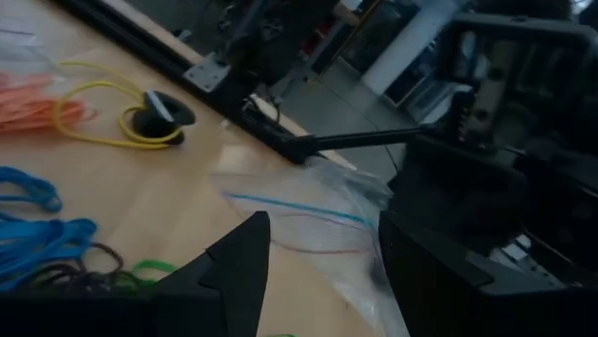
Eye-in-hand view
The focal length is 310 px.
which is deeper the surface at (555, 85) or the surface at (366, 259)
Answer in a sentence.
Answer:
That's the surface at (366, 259).
Camera distance of the surface at (508, 69)? Report lengths in cm. Tell me briefly.
Answer:
Roughly 13.6 cm.
For my depth test, please say which of the surface at (296, 101) and the surface at (46, 57) is the farther object. Tell me briefly.
Answer:
The surface at (296, 101).
Distance of the surface at (304, 316) from the lens? Report lengths in cm. Tell me briefly.
Answer:
Maybe 34.1 cm.
Give the depth of the surface at (89, 137) relative to the camera. Report lengths in cm. Tell me briefly.
Answer:
Around 32.0 cm.
Tell me how far it is between the surface at (296, 101) and the surface at (304, 316). Report lengths in cm. Tell me briefly.
Answer:
Looks like 307.3 cm.
Give an estimate of the distance between the surface at (89, 137) and the surface at (508, 69). Report lengths in cm. Tell me briefly.
Answer:
Roughly 35.9 cm.
